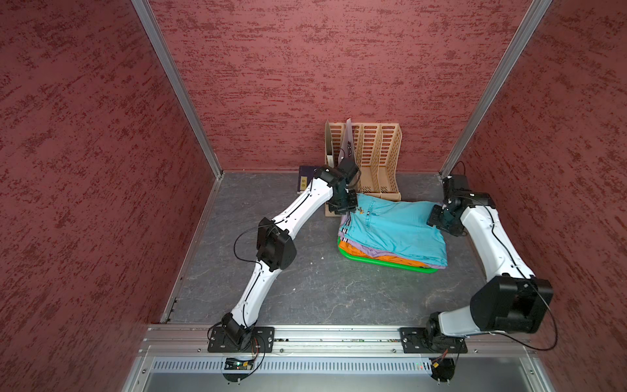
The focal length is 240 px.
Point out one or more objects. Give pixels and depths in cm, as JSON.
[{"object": "aluminium front rail", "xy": [499, 358], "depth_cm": 78.5}]
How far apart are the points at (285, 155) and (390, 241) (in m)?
0.664
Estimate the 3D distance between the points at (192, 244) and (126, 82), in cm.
64.2
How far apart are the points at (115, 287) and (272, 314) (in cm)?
45.6
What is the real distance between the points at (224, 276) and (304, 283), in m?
0.304
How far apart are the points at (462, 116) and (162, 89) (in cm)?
118.6
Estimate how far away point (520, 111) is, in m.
0.802
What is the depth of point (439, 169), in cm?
126.3
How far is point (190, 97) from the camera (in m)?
0.949
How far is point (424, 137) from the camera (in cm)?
110.5
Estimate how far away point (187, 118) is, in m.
0.985
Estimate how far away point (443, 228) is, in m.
0.734
